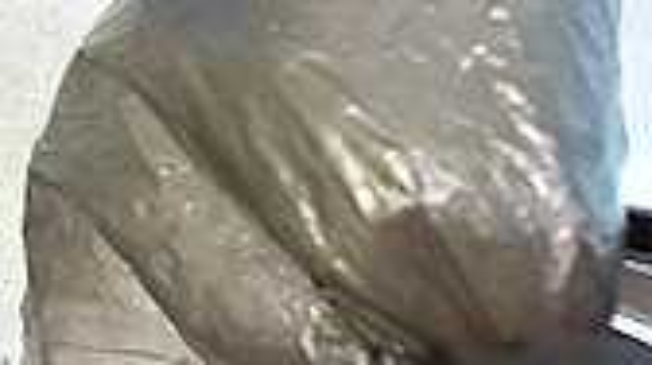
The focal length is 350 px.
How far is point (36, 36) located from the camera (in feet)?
1.974

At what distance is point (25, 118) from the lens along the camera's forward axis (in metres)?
0.607

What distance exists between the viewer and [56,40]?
0.610 m

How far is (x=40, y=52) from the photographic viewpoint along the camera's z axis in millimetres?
606
